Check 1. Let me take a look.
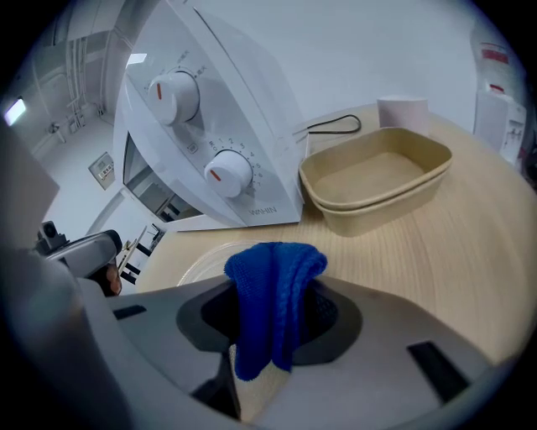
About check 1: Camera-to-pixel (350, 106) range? Around 19.2 inches
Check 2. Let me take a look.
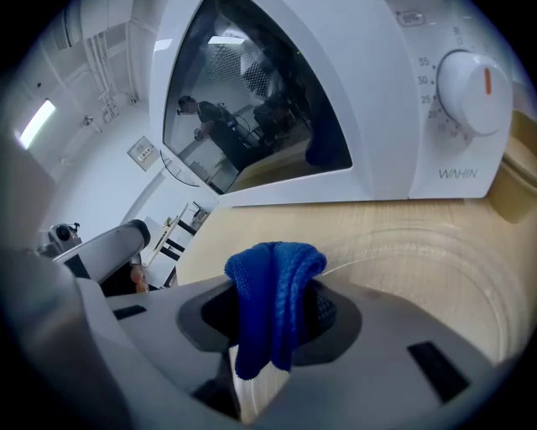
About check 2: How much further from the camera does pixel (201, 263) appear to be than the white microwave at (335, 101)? Around 7.7 inches
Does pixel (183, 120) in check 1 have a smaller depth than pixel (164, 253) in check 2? Yes
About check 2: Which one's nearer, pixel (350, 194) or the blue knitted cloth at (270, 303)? The blue knitted cloth at (270, 303)
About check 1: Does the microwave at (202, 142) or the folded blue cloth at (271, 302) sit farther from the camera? The microwave
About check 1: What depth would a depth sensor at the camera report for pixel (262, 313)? Around 2.6 inches
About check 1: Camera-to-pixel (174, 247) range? Around 11.9 inches
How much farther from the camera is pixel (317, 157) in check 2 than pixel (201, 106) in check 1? 1.2 inches
